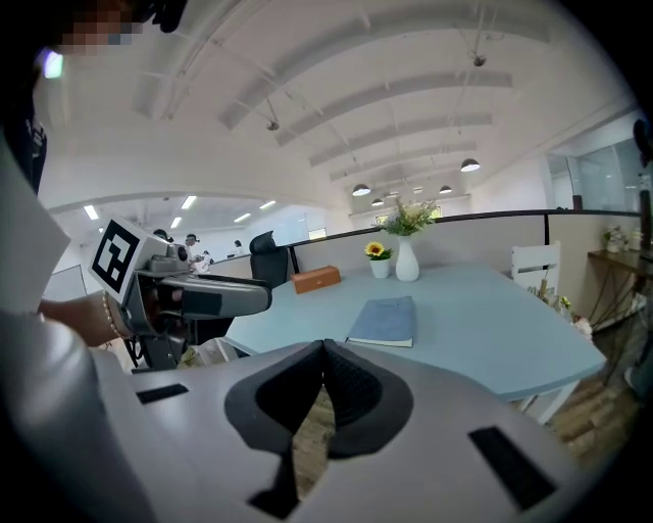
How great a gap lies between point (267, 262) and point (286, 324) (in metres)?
0.848

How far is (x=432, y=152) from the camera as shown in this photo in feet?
11.720

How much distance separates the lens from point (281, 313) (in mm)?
564

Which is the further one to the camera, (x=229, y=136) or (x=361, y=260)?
(x=229, y=136)

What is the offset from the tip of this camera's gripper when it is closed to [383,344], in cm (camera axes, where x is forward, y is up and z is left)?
(19.2, -11.8, -13.0)

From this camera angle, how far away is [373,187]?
18.326 feet

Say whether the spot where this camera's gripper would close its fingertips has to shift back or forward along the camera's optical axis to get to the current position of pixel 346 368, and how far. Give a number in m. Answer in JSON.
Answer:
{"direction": "back", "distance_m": 0.030}

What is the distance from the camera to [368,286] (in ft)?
2.208

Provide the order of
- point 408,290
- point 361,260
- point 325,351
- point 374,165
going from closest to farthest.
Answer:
point 325,351 → point 408,290 → point 361,260 → point 374,165

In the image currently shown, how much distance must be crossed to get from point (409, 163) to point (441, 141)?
55.11 inches

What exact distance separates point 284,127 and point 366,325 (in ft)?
13.356

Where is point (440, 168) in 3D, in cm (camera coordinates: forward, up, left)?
(407.5, 334.7, -395.5)

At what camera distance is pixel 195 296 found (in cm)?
10.5

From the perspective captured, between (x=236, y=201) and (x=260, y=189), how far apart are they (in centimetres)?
187.6

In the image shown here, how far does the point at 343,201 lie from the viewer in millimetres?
5859

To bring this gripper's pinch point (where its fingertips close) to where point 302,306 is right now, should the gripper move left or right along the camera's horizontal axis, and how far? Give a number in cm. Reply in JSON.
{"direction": "left", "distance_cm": 8.4}

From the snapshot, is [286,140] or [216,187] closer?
[216,187]

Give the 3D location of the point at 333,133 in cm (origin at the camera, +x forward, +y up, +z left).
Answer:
(316.2, 328.8, -18.7)

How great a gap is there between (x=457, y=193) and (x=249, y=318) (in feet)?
22.191

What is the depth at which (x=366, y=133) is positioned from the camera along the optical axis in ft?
10.777

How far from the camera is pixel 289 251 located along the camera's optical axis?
48.57 inches

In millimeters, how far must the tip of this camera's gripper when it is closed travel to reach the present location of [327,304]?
468

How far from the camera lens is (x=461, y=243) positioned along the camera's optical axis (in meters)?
0.686

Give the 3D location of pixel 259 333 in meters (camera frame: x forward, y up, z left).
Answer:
(0.436, -0.213, 0.205)

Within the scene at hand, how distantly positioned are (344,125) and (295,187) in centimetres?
200.6

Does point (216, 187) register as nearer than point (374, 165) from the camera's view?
Yes

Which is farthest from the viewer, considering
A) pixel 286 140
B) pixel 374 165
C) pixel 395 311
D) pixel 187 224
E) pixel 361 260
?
pixel 374 165
